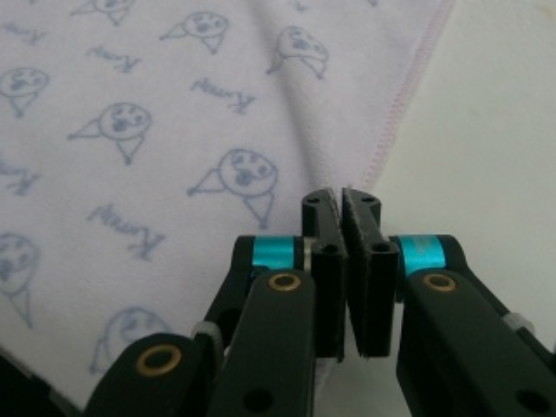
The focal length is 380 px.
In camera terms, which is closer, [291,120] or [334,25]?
[291,120]

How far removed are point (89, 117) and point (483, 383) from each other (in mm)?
149

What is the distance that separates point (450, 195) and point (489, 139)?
1.10 inches

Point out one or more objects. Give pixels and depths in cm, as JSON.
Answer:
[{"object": "pink-stitched hem", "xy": [400, 96], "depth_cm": 14.1}]

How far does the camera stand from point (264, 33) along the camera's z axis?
0.161 metres

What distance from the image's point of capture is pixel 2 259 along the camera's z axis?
0.107 m

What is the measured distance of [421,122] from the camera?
0.437 feet

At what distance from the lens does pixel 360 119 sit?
0.129m

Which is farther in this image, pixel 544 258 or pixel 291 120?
pixel 291 120

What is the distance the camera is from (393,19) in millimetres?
161

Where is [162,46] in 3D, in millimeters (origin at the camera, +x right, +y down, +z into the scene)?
(-50, -71, 166)

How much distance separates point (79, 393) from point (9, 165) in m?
0.085

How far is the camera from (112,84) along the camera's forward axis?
0.156m

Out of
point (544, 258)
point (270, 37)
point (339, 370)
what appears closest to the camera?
point (339, 370)

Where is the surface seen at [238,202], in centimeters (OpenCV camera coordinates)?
(-1.1, -0.2, 11.2)

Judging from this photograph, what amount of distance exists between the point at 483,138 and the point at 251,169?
0.081 metres

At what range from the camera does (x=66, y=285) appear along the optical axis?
3.98 inches

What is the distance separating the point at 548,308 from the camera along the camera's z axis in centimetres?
9.8
